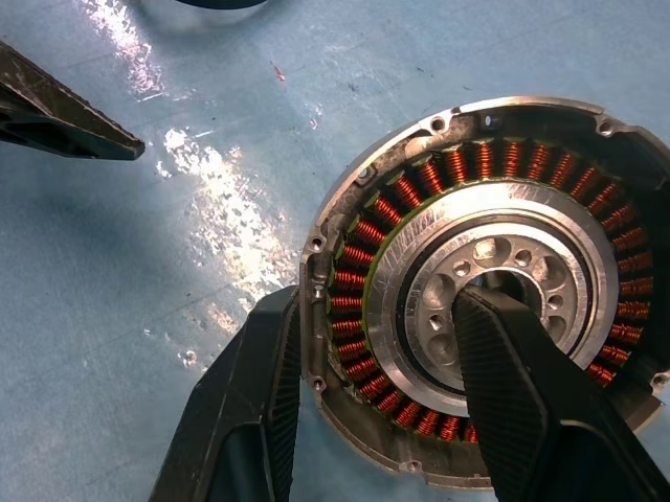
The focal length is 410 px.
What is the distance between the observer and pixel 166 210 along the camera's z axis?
146mm

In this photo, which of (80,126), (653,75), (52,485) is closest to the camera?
(80,126)

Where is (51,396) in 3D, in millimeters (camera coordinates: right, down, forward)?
(-84, 45, 123)

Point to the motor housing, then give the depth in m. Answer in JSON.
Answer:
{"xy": [419, 178], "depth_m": 0.097}

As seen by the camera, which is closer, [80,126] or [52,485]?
[80,126]

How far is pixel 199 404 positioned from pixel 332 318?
46 mm

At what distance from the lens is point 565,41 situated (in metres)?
0.19

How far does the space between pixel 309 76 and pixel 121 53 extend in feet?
0.26

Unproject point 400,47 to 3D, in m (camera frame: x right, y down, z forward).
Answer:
(0.031, -0.090, 0.183)

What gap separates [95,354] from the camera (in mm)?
128

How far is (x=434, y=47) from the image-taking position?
0.18m

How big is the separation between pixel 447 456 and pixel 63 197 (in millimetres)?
151

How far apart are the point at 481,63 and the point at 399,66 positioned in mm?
38

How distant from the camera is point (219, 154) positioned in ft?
0.51

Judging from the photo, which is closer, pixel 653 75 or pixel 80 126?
pixel 80 126

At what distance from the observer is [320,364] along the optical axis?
0.333ft

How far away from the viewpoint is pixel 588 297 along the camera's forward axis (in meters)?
0.10

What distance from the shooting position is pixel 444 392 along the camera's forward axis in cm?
10.6
